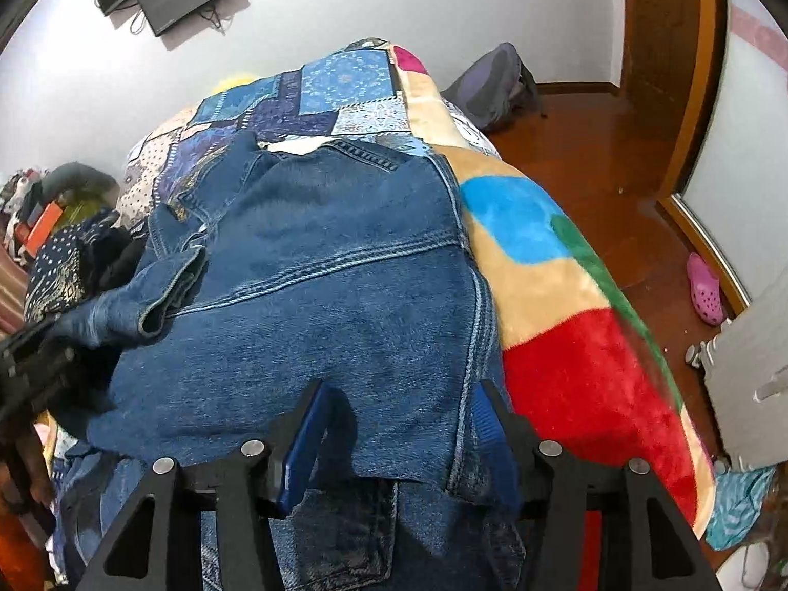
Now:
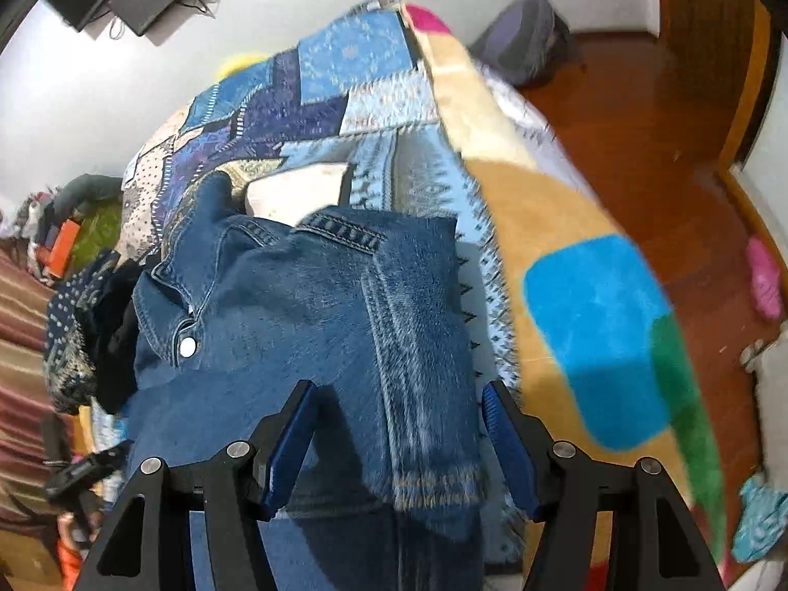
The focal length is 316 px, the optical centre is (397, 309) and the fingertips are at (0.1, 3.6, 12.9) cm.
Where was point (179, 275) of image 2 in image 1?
[199, 200]
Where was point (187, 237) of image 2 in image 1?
[217, 171]
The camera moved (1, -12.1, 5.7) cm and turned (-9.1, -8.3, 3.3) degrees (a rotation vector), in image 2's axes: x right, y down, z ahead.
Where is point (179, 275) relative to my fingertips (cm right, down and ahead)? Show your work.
Match in image 1: (199, 200)
Lens distortion: too large to triangulate
Depth by eye ≈ 22.7 cm
Right of the camera ≈ -19.1 cm
Down from the camera ≈ -3.0 cm
Offset = (right, down, depth) - fingertips = (-19.1, -3.0, 22.7) - (0.1, 3.6, 12.9) = (-19.2, -6.6, 9.8) cm
Between the fingers? no
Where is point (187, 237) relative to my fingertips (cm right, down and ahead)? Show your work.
Match in image 1: (217, 171)
Lens distortion: too large to triangulate
Depth by eye ≈ 20.9 cm
Right of the camera ≈ -16.9 cm
Down from the camera ≈ -5.8 cm
Offset = (right, down, depth) - fingertips = (-16.9, -5.8, 20.9) - (0.1, 3.6, 12.9) = (-17.0, -9.4, 8.0) cm
Between the fingers? no
